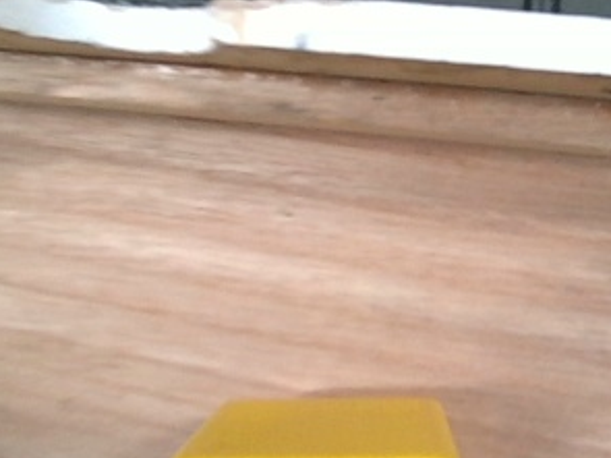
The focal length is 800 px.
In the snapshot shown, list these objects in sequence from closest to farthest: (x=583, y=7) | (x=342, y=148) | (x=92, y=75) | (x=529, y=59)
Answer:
(x=529, y=59) → (x=92, y=75) → (x=342, y=148) → (x=583, y=7)

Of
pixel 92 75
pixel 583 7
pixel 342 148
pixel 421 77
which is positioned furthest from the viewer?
pixel 583 7

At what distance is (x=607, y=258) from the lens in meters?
0.187

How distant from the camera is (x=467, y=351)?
19.4 cm

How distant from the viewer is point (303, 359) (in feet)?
0.660

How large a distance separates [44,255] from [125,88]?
6.1cm

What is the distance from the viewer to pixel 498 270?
0.191 m

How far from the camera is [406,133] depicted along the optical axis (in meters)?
0.167

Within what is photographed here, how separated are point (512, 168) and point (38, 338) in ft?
0.426

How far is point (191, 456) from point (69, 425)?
89mm

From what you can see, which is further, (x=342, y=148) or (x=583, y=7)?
(x=583, y=7)

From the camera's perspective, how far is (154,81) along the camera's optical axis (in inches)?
6.82

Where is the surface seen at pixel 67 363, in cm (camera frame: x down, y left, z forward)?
(3.6, 6.2, 21.4)

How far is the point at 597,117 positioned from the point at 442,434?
7.0 cm

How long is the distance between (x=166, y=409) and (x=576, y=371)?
104 mm

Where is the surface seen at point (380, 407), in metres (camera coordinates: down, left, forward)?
(0.039, -0.017, 0.175)

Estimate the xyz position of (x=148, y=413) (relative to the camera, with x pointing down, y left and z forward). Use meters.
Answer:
(0.048, 0.041, 0.210)

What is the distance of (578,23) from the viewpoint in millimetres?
128

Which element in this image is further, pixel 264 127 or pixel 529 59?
pixel 264 127

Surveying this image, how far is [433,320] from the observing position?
0.195m

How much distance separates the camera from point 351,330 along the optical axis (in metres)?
0.199

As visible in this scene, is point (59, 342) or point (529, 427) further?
point (59, 342)

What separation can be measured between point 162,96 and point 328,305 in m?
0.065
